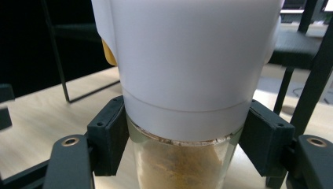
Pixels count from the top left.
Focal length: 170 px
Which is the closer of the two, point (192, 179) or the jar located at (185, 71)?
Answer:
the jar located at (185, 71)
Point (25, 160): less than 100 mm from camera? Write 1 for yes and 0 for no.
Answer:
0
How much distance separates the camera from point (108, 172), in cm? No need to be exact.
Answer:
approx. 8 cm
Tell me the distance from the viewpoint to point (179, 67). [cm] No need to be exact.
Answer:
approx. 5 cm
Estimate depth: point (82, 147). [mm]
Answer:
approx. 64 mm
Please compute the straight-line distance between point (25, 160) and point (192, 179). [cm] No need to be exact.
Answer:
approx. 24 cm
